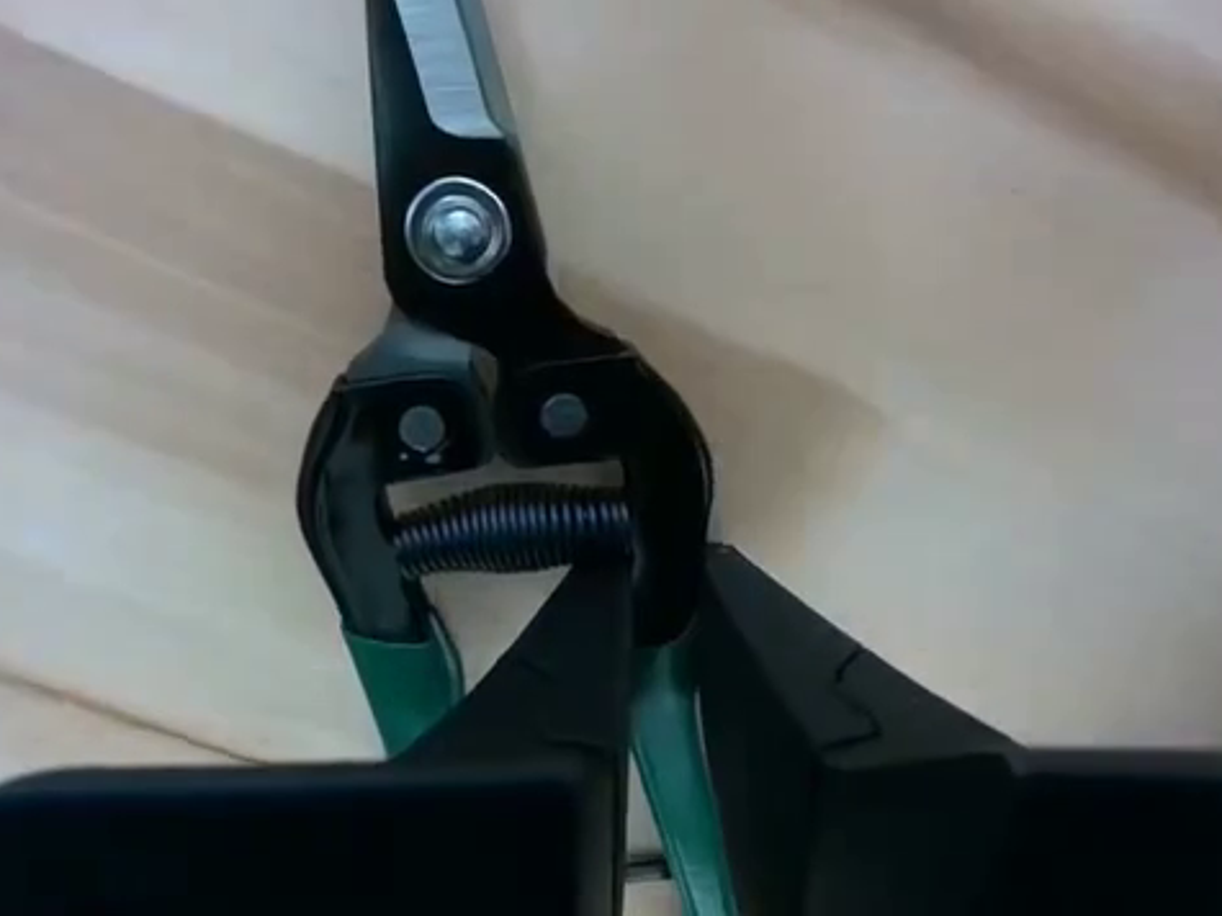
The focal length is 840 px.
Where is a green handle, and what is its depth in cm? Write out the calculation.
Pixel: (407, 670)
Opposite edges: (367, 694), (456, 661)
Span in the image = √((456 − 367)² + (694 − 661)²) = 95 px
True span ≈ 1.2 cm
Depth = focal length × true span / span in the image = 840 × 1.2 / 95 = 10.6 cm
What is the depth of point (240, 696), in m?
0.125
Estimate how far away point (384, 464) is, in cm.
9.5
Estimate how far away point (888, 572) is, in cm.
10.7
